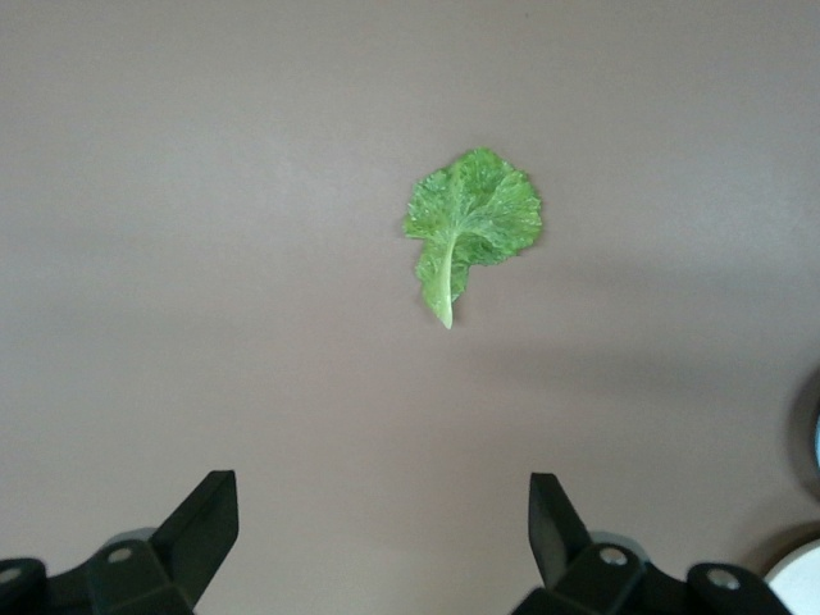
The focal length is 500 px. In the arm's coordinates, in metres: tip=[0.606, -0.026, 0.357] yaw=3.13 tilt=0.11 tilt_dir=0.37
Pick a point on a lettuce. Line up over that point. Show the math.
Lettuce: at (474, 210)
Going straight down, the gripper lands at: (440, 327)
Gap right in the picture ≈ 0.035 m
Gap up in the picture ≈ 0.117 m
Picture right, in the arm's axes = (cos(yaw), sin(yaw)) = (cos(3.13), sin(3.13)) = (-1.000, 0.012)
Picture up, in the arm's axes = (-sin(yaw), cos(yaw)) = (-0.012, -1.000)
Move = gap right · picture right + gap up · picture up = 0.035 · (-1.000, 0.012) + 0.117 · (-0.012, -1.000) = (-0.036, -0.117) m
Target = tip + move = (0.606, -0.026) + (-0.036, -0.117) = (0.570, -0.143) m
Length of the move = √((-0.036)² + (-0.117)²) = 0.122 m
Lined up to begin with (within 0.02 m)? 0.122 ≥ 0.02, so no
